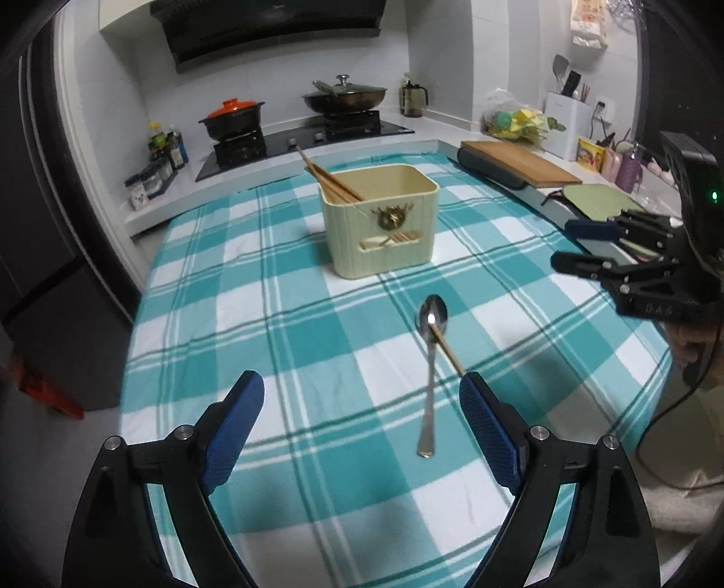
Q: Distance of the spot at 127,287 from the lens?
A: Depth: 646 mm.
Q: I'd like the distance from the camera to the cream holder located at 380,226.
A: It's 357 mm away.
Q: What's the distance from my viewpoint to the tabletop located at 272,317?
A: Its depth is about 371 mm.
Q: how much behind the spot at 320,283 is the spot at 388,106
A: Around 737 mm deeper.
Q: How far is the spot at 388,106 located from the tabletop located at 272,317?
A: Close to 1285 mm.
